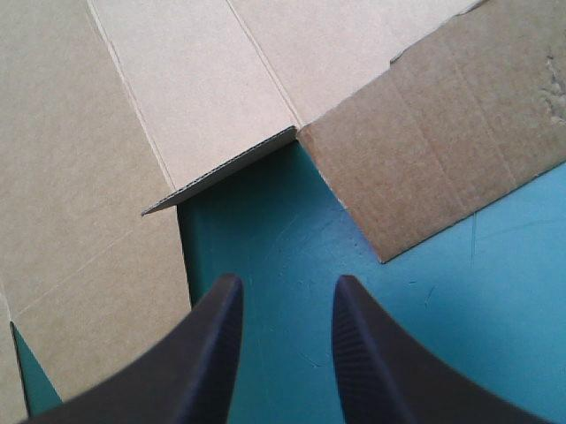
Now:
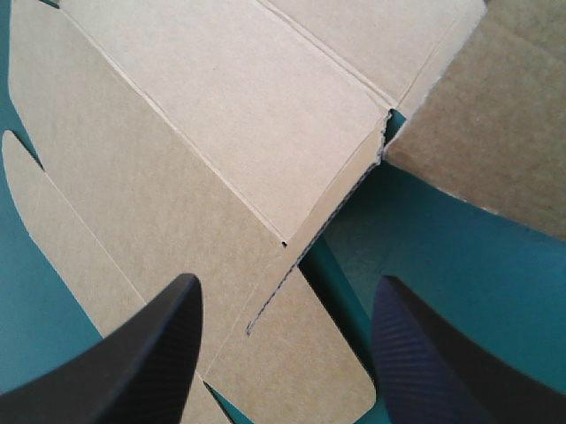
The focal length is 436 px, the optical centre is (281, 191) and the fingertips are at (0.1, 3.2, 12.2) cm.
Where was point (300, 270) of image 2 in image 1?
[177, 219]
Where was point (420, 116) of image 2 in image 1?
[330, 114]
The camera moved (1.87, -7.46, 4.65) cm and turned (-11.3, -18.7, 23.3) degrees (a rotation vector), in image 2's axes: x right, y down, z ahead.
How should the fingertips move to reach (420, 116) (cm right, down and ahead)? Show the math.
In image 1: (330, 114)
Lens distortion: small
Corrected for the turn = (330, 114) rotated by (11.3, 18.7, -23.3) degrees = (429, -35)
Disparity in y = -35 - 116 = -151 px
Pixels from centre = -35 - 191 = -226 px
Depth = (focal length * move down - pixels from centre * move ahead) / disparity = (436 * (-7.46) - (-226) * 4.65) / (-151) = (-3252.56 - (-1050.9)) / (-151) = -2201.66 / (-151) = 14.6 cm
Right of the camera = (x - centre x) * depth / focal length = (420 - 281) * 14.6 / 436 = 4.7 cm
Down from the camera = (y - centre y) * depth / focal length = (116 - 191) * 14.6 / 436 = -2.5 cm
Offset = (right, down, depth) - fingertips = (4.7, -2.5, 14.6) - (0.1, 3.2, 12.2) = (4.6, -5.7, 2.4) cm
If I closed now, would that point be between the fingertips? no
